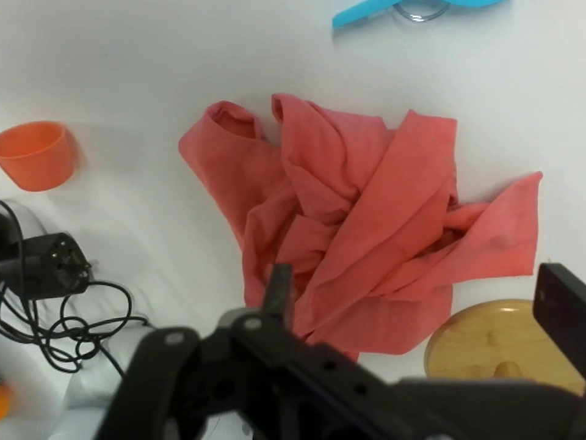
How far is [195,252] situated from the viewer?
1.531 feet

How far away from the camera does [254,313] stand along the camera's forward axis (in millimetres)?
120

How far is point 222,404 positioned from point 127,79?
334mm

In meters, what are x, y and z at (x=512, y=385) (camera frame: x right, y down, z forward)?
(0.048, 0.036, 0.094)

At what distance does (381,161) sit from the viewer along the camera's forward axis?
318mm

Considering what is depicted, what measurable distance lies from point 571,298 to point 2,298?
585mm

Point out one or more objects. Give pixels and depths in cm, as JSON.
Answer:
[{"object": "shirt", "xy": [386, 196], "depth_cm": 32.3}, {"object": "orange cup", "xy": [34, 155], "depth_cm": 38.1}]

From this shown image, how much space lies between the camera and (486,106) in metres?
0.338

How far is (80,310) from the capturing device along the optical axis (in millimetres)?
537

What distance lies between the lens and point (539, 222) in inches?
14.93

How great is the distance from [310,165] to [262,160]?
1.98 inches

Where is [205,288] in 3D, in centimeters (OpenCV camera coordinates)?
(-9.3, 7.3, 48.9)

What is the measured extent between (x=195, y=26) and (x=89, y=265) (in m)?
0.275

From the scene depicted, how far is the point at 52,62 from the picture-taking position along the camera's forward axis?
15.25 inches

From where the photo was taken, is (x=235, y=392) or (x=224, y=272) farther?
(x=224, y=272)

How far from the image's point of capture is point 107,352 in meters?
0.480

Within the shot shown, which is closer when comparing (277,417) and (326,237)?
(277,417)

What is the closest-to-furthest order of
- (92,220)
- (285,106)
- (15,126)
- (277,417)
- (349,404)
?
(349,404), (277,417), (285,106), (15,126), (92,220)
